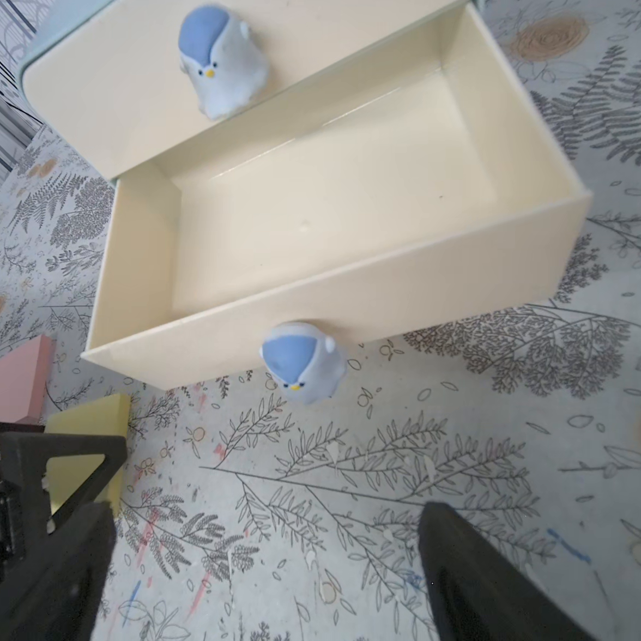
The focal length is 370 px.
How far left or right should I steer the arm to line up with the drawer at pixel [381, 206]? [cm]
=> For the drawer at pixel [381, 206]: 5.2 centimeters to the right.
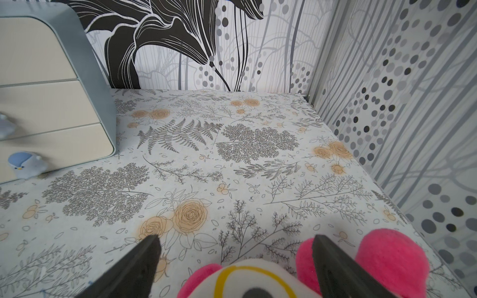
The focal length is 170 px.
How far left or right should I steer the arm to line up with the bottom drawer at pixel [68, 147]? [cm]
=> For the bottom drawer at pixel [68, 147]: 22.3 centimeters to the left.
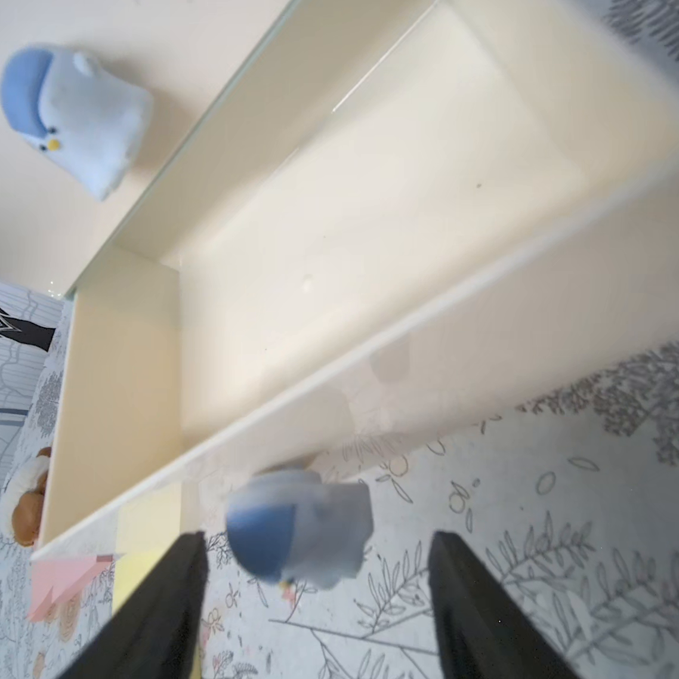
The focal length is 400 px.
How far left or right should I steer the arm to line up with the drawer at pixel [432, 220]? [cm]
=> For the drawer at pixel [432, 220]: 3.2 centimeters to the right.
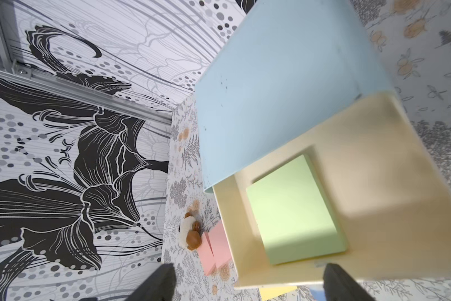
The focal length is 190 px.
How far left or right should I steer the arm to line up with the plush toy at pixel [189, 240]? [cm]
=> For the plush toy at pixel [189, 240]: 15.0 centimeters to the left.
